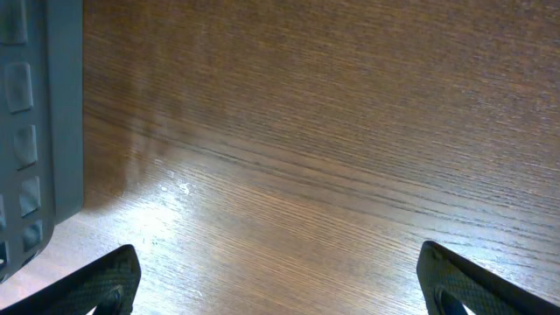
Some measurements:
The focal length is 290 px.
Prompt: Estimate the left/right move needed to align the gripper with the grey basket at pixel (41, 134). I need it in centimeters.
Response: The horizontal offset in the image from the tool tip to the grey basket at pixel (41, 134) is 14.9cm left.

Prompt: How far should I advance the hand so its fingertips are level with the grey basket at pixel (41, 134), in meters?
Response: To be level with the grey basket at pixel (41, 134), the gripper must still advance 0.093m.

